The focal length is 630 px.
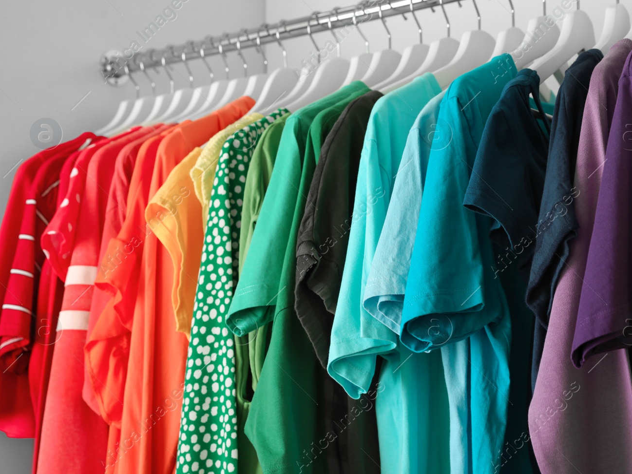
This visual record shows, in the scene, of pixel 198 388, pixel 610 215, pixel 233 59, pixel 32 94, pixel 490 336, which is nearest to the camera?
pixel 610 215

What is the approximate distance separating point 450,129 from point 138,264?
0.61 m

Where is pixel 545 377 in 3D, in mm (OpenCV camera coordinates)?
(269, 164, 729)

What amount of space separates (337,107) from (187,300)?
415 millimetres

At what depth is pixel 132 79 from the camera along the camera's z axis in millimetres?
1698

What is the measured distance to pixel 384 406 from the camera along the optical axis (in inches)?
35.7

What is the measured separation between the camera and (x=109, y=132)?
1.57 m

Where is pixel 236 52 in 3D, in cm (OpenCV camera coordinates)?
(-27, -63, 214)

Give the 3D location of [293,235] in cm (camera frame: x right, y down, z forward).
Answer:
(-3, 0, 95)

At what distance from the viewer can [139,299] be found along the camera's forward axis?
44.7 inches

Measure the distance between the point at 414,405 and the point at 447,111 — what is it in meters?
0.42

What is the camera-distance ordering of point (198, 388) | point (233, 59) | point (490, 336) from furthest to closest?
point (233, 59)
point (198, 388)
point (490, 336)

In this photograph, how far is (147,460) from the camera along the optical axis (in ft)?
3.52

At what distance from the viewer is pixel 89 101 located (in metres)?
1.66

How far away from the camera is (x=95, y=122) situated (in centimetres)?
168

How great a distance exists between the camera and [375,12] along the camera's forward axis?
1.32 m

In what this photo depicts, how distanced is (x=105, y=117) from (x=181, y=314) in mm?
848

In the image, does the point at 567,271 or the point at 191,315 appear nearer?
the point at 567,271

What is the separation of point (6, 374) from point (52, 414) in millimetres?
178

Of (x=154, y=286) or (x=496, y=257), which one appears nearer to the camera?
(x=496, y=257)

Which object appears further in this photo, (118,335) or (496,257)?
(118,335)

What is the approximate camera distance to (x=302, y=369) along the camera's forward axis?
3.08ft

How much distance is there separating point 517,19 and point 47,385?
147 centimetres
